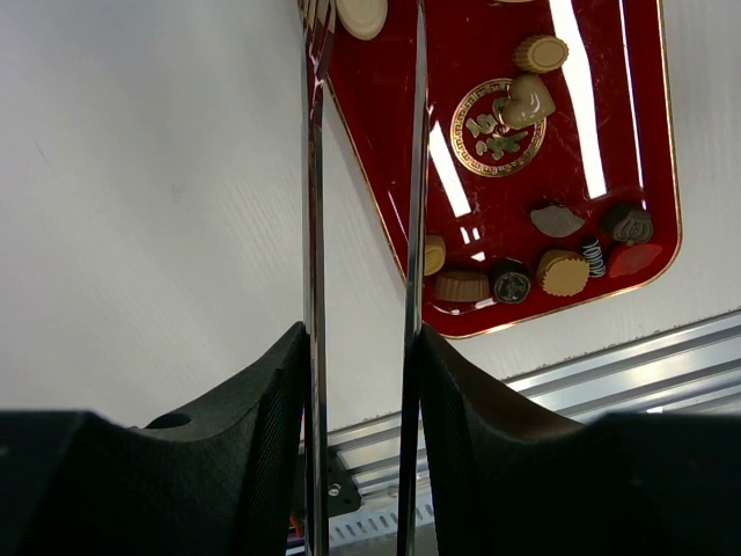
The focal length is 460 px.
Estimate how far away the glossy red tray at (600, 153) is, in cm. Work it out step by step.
Actual size ≈ 13.8 cm
Edges: (430, 168), (674, 168)
Apparent size = 674 - 430 = 244 px
Distance = focal length · actual size / apparent size = 460 · 13.8 / 244 = 26.0 cm
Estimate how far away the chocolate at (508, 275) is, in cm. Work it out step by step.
Actual size ≈ 2.9 cm
Edges: (504, 260), (516, 304)
Apparent size = √((516 - 504)² + (304 - 260)²) = 46 px
Distance = focal length · actual size / apparent size = 460 · 2.9 / 46 = 29.0 cm
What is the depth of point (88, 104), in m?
0.265
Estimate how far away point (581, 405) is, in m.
0.353
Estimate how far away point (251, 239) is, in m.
0.300
